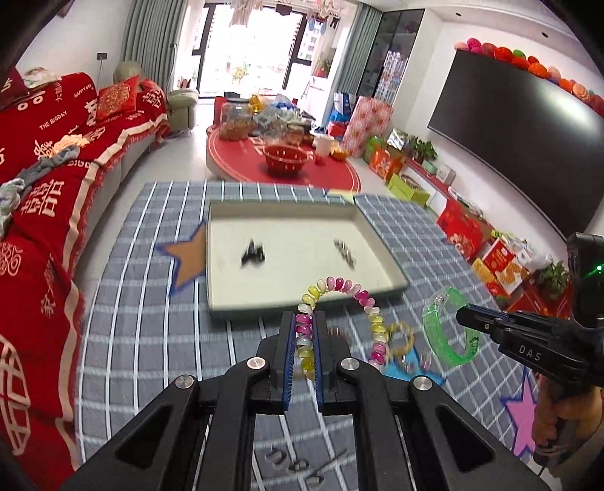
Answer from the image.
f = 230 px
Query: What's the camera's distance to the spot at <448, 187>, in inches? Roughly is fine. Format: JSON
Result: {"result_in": 69}
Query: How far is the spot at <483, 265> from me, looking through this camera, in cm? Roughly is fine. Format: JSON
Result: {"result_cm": 120}
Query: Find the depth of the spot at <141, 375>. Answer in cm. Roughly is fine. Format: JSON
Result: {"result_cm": 18}
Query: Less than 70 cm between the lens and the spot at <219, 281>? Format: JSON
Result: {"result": true}
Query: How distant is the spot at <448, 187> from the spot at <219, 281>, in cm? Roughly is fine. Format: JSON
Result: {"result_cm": 214}
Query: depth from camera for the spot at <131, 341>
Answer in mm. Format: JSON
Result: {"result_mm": 204}
